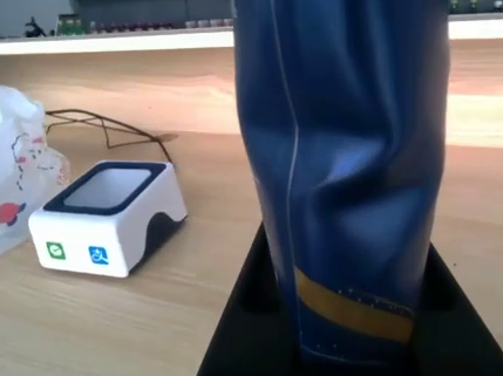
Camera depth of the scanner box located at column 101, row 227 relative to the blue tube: farther.
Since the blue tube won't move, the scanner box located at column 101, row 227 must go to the right in the image to meet it.
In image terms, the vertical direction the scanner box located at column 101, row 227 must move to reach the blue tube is up.
